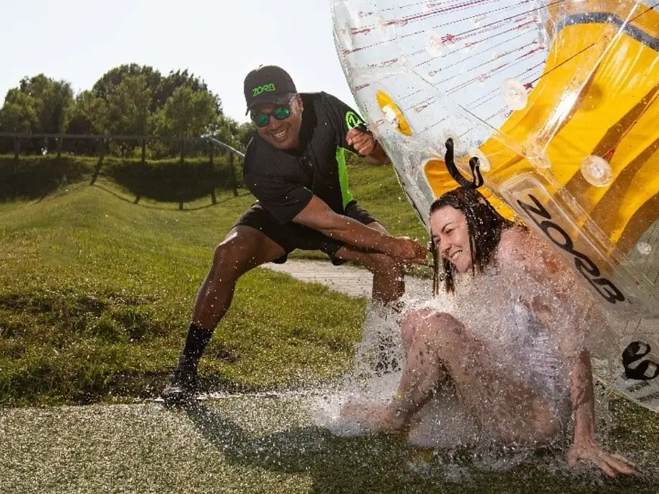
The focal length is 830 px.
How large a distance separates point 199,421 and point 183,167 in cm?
1785

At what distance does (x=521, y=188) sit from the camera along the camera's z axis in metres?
2.42

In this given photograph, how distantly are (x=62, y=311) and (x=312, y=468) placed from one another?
10.4 ft

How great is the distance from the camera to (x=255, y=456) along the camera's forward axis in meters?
2.96

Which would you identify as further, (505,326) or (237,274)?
(237,274)

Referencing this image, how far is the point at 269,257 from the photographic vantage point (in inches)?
160

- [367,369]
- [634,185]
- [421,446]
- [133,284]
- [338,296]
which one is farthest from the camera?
[338,296]

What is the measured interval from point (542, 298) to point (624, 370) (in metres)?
0.34

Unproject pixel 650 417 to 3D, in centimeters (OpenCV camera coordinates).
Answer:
(139, 74, 361)

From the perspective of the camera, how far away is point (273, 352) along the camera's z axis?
17.9 feet

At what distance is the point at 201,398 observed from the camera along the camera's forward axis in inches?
153

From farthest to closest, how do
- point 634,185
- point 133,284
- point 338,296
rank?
point 338,296 → point 133,284 → point 634,185

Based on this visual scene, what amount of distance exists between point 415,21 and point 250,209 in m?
1.60

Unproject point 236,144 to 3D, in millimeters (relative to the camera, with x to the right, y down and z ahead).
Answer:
(-3203, -3515, 28609)

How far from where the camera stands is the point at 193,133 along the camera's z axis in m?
30.4

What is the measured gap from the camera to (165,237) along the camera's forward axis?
13.2 metres

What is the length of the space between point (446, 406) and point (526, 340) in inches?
15.1

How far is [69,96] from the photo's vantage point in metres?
39.9

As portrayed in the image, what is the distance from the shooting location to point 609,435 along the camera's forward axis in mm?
3367

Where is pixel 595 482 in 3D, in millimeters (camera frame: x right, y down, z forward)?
(836, 742, 2627)

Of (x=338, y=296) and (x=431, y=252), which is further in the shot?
(x=338, y=296)

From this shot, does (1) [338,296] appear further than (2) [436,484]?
Yes

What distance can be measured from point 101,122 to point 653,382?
3444cm
